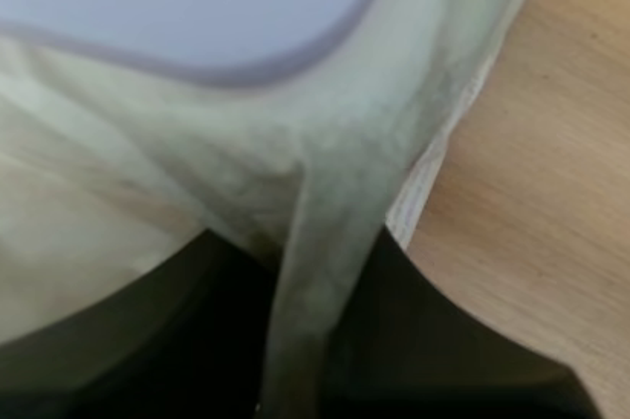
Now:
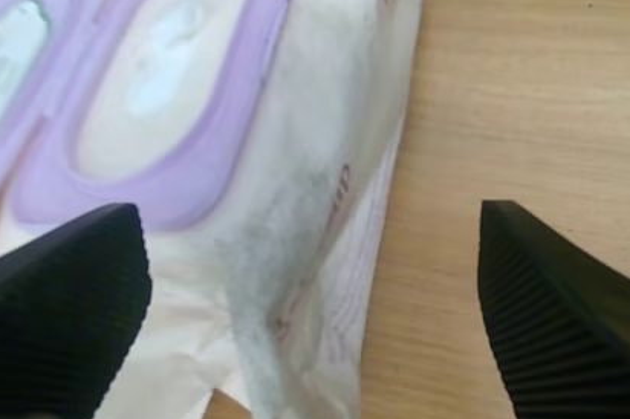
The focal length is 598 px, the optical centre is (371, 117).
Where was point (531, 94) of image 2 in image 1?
out of view
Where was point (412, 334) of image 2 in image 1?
[521, 301]
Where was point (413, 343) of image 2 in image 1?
[521, 314]
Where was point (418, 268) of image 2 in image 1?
[547, 218]
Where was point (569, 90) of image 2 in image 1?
out of view
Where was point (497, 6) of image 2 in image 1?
out of view
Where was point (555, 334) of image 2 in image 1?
on the gripper
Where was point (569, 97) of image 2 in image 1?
out of view
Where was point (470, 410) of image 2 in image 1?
out of view
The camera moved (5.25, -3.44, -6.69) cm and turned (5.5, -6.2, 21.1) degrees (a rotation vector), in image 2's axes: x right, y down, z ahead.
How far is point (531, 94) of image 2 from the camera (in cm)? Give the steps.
Match in image 1: out of view, so can't triangulate
Depth by eye ≈ 23.6 cm
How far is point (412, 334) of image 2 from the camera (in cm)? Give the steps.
Match in image 1: (521, 301)
Lens distortion: small
Corrected for the turn = (521, 301) rotated by (-5.5, 6.2, -21.1) degrees = (669, 289)
Parallax in x = 669 − 412 = 257 px
Pixels from centre = 669 − 371 = 298 px
Depth = (focal length × move right − pixels from centre × move ahead) ÷ parallax = (598 × 5.25 − 298 × (-6.69)) ÷ 257 = (3139.5 − (-1993.62)) ÷ 257 = 5133.12 ÷ 257 = 20.0 cm
